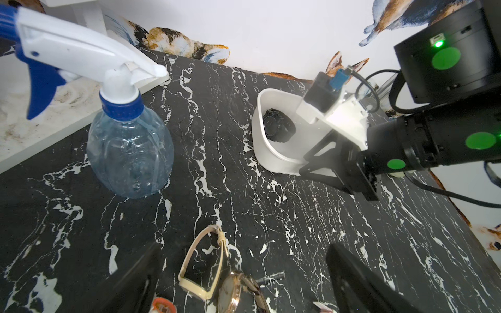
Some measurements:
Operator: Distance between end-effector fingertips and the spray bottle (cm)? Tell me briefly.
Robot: I'd put it at 15.1 cm.
